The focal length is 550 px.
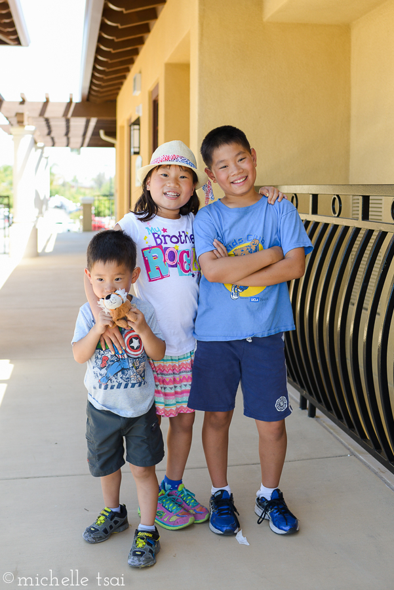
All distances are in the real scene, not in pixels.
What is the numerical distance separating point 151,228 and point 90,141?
1803 cm

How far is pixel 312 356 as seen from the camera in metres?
3.05

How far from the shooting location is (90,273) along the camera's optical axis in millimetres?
1817

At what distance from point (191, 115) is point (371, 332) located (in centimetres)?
304

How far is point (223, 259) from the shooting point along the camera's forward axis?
1886mm

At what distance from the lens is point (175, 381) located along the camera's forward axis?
6.74ft

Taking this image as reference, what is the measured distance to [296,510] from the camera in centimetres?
214

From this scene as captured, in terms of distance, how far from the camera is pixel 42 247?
42.4 feet

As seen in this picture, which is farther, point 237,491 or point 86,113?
point 86,113

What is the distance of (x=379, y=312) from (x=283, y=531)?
293 cm

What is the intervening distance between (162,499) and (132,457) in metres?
0.35

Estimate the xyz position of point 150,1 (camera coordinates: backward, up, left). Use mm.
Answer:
(-6023, 3197, 507)

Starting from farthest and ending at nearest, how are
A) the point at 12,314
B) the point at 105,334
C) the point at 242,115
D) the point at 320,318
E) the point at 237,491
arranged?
the point at 12,314 → the point at 242,115 → the point at 320,318 → the point at 237,491 → the point at 105,334

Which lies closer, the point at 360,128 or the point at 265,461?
the point at 265,461

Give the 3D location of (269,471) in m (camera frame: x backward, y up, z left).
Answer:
(-2.06, -0.66, -0.27)

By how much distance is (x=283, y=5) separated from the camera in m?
3.97

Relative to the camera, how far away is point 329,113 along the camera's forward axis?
15.2 feet

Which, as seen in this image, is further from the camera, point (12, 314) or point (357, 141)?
point (12, 314)

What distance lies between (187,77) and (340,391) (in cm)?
441

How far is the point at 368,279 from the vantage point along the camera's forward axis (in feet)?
7.66

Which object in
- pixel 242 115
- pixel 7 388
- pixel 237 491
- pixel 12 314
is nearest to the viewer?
pixel 237 491

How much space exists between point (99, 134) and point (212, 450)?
53.2ft

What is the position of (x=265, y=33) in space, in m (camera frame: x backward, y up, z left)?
(-4.39, 2.08, -0.55)
